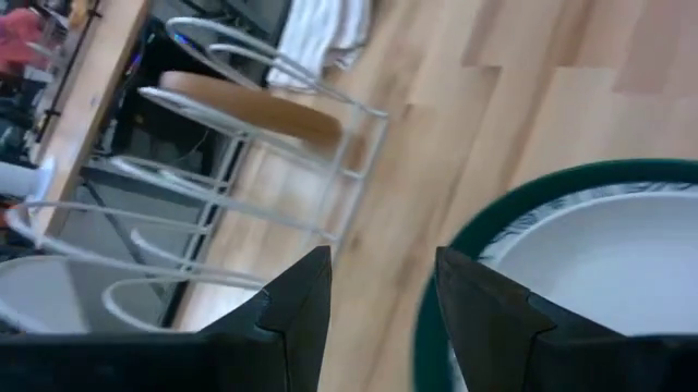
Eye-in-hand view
[request] Left/right offset of the white plate @ (x=604, y=257) with respect to the end effector? Tell me briefly.
[reply] It's 14.5 centimetres to the right.
[request] Would the white plate @ (x=604, y=257) remain out ahead of the end effector after it moves 14 centimetres forward?
[reply] no
